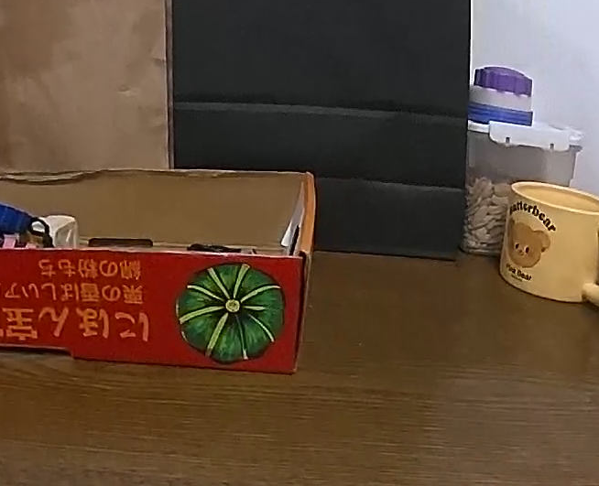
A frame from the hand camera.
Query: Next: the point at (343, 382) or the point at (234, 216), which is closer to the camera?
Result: The point at (343, 382) is the nearer one.
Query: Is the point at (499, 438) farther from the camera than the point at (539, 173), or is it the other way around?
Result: Farther: the point at (539, 173)
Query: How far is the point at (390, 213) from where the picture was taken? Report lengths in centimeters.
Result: It's about 59.5cm away.
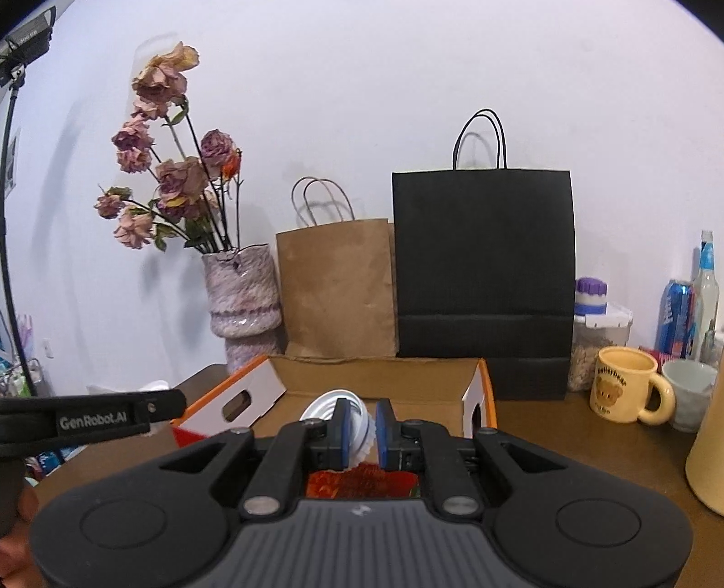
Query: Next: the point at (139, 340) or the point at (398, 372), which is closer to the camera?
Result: The point at (398, 372) is the nearer one.
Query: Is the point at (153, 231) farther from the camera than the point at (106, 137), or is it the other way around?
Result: Farther: the point at (106, 137)
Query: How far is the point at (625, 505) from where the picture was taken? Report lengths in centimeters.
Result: It's about 4.0cm away.
